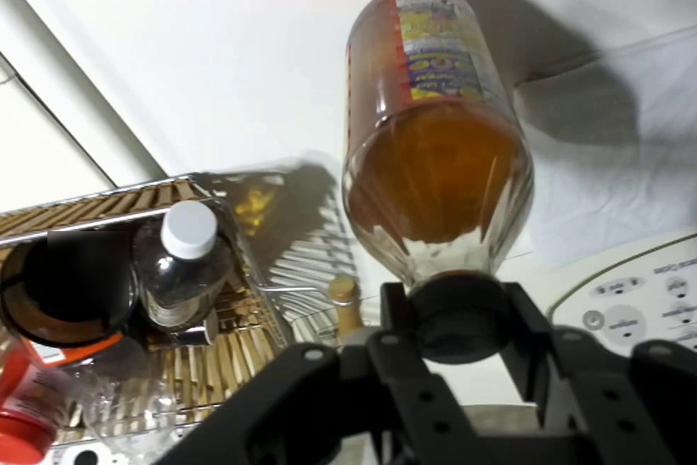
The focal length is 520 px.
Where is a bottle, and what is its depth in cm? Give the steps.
Position in the image: (436, 183)
Edges: (346, 142), (523, 142)
Span in the image = 523 - 346 = 177 px
Real span ≈ 6.1 cm
Distance from the camera = focal length · real span / span in the image = 520 · 6.1 / 177 = 17.9 cm
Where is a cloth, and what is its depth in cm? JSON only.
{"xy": [637, 116], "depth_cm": 37.3}
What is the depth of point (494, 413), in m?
0.570
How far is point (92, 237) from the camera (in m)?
0.402
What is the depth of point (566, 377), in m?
0.106
